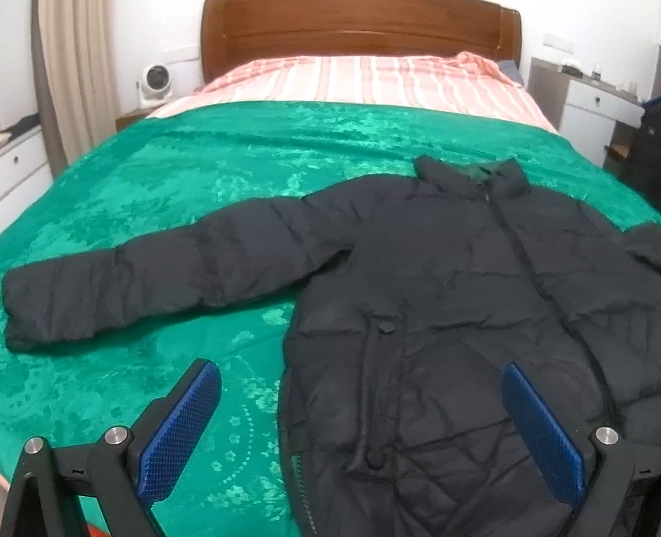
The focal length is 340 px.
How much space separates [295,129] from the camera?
78.6 cm

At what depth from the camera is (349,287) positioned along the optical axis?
1.032 ft

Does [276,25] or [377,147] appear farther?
[276,25]

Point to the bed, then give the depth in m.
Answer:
[154,188], 0.547 m

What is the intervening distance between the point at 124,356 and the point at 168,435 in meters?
0.271

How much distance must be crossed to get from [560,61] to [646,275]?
201.3 cm

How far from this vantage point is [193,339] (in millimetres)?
303

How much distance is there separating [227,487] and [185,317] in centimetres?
17.8

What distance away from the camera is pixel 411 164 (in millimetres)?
640

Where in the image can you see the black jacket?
(473,320)

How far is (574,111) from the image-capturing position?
1.322 m

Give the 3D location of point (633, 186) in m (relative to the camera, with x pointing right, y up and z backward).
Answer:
(1.571, 0.439, -1.212)

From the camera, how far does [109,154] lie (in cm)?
78.4

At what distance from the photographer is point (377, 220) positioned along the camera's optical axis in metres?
0.396

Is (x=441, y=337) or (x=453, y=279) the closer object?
(x=441, y=337)

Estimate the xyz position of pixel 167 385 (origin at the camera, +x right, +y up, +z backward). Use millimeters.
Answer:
(-145, -102, -264)

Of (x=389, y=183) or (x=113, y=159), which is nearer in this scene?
(x=389, y=183)

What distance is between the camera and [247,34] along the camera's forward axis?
4.825 feet

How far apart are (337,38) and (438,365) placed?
1773 mm
